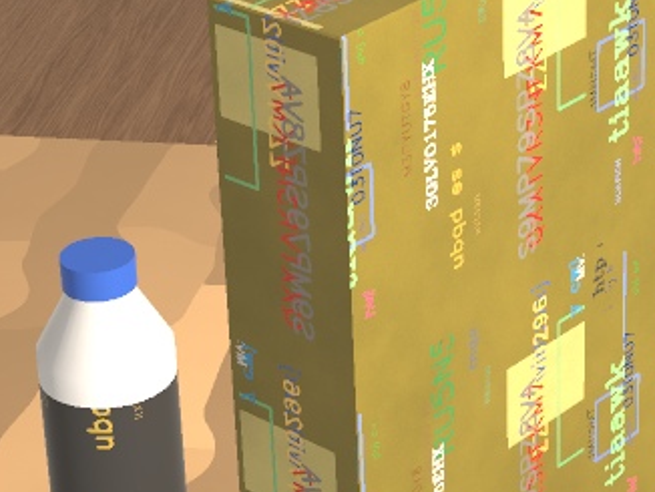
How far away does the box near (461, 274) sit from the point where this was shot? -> Measured from the camera, the box near (461, 274) is 86.2 centimeters away.
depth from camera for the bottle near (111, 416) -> The z-distance from the camera to the bottle near (111, 416) is 98.4 centimeters.
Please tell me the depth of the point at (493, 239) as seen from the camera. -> By my estimate, the point at (493, 239) is 87.1 centimeters from the camera.
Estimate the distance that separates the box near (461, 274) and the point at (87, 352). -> distance from the box near (461, 274) to the point at (87, 352) is roughly 18.3 centimeters
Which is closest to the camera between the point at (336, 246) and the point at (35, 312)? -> Of the point at (336, 246) and the point at (35, 312), the shallower in depth is the point at (336, 246).
